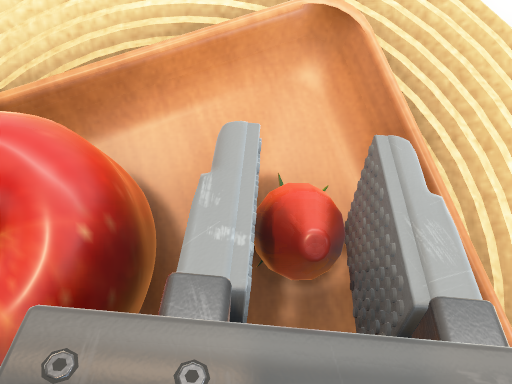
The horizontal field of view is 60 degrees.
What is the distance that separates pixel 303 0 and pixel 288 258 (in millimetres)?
96

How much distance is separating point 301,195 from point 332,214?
0.01 meters

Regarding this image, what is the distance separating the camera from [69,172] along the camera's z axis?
0.10 meters

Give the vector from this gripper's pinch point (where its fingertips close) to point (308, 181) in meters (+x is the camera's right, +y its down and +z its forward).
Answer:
(0.004, -0.001, 0.033)

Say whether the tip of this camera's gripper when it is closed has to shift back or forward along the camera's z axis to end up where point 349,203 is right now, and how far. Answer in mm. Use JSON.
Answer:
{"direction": "forward", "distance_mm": 31}

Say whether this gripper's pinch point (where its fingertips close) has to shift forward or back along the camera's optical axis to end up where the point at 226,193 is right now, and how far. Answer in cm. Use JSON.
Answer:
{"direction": "back", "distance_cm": 3.5}

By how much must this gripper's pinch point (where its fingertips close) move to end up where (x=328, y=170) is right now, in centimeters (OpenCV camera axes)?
(1.2, -0.5, 3.4)

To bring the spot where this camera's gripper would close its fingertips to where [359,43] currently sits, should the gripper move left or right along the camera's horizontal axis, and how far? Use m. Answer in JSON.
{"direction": "right", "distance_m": 0.023}

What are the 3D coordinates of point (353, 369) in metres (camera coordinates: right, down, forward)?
(0.014, 0.025, 0.063)

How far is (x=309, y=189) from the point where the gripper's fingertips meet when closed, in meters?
0.004

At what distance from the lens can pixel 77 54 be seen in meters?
0.18

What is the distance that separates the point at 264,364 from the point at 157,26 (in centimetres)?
15.9

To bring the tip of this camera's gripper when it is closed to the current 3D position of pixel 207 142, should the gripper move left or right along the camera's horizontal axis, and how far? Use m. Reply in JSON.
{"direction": "left", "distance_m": 0.033}

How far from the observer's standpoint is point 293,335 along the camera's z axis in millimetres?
66

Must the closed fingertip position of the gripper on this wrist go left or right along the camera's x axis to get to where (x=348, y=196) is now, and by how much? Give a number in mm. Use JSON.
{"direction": "right", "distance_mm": 19}

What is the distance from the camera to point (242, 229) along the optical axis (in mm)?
90

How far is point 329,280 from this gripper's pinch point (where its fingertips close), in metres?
0.04

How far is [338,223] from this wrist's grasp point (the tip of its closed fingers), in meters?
0.01

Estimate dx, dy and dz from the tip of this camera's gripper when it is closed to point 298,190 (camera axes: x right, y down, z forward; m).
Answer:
(-0.002, 0.003, 0.001)

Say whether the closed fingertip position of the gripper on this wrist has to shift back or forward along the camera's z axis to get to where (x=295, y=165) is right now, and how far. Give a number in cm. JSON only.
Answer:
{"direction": "forward", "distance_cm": 3.4}
